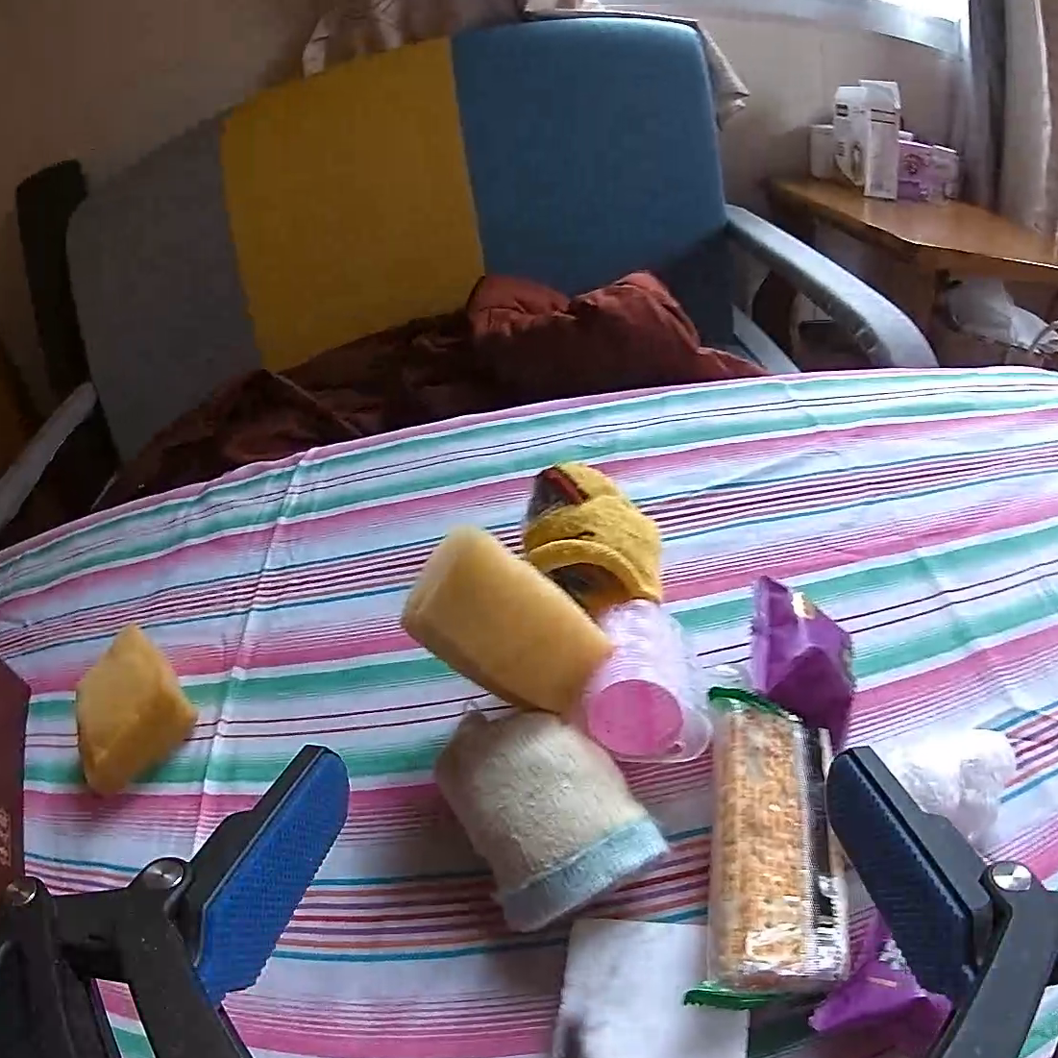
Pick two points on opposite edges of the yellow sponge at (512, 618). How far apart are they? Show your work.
Real size ≈ 4.2 cm
Opposite edges: (467, 679), (544, 576)
Apparent size = √((544 − 467)² + (679 − 576)²) = 129 px
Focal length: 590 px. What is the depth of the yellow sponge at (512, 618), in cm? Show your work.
Distance = focal length × real size / apparent size = 590 × 4.2 / 129 = 19.2 cm
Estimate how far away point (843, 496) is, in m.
0.31
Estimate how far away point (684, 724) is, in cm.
19.1
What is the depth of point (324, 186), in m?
0.66
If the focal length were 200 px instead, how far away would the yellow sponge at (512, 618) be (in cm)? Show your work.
Distance = focal length × real size / apparent size = 200 × 4.2 / 129 = 6.5 cm
